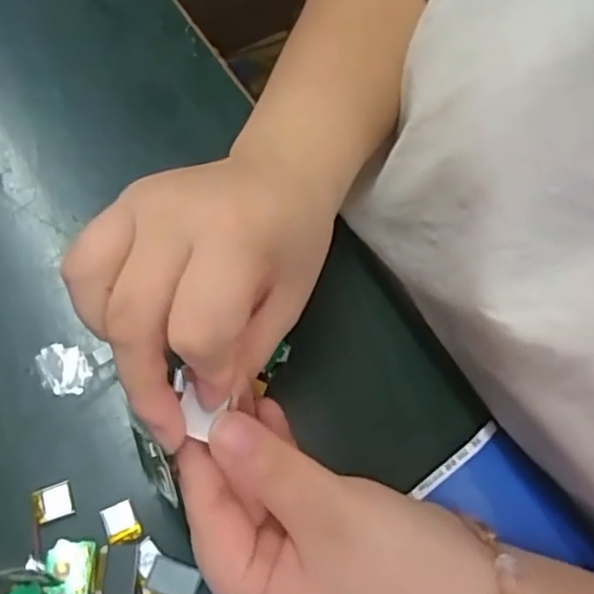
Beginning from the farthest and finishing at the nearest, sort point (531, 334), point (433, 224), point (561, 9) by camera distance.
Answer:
point (433, 224), point (531, 334), point (561, 9)

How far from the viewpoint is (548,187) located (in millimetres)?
224

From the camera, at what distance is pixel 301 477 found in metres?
0.227

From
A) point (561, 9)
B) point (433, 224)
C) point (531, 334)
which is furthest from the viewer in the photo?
point (433, 224)

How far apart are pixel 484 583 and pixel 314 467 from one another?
68 mm

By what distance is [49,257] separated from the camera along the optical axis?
34.9 cm

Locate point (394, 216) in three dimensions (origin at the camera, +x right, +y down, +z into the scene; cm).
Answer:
(4.5, -3.8, 29.6)

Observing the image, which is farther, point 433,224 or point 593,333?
point 433,224

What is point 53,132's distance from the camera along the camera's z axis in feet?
1.201

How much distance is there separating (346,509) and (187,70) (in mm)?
288

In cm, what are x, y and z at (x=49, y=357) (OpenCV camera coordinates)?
(-12.3, 2.9, 31.7)

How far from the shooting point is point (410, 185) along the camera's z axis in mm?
277

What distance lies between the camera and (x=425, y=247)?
0.281 m

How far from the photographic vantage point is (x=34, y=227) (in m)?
0.352

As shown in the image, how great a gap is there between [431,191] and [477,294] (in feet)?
0.153

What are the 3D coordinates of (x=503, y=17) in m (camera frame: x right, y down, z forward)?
(0.076, -0.103, 0.228)

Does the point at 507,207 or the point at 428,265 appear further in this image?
the point at 428,265

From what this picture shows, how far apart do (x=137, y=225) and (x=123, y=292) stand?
2.4 centimetres

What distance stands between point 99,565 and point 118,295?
0.450 feet

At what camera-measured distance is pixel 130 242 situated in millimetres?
218

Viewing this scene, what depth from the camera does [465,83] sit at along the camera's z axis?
0.240 metres

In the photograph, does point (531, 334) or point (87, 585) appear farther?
point (87, 585)

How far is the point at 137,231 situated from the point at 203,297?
39 mm
